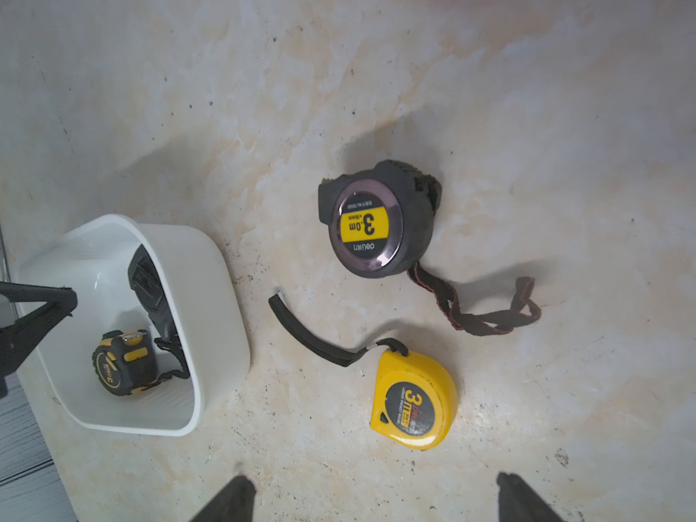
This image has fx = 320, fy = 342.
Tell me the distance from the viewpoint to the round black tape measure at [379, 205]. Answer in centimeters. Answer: Around 17.2 cm.
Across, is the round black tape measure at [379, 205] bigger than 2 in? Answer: Yes.
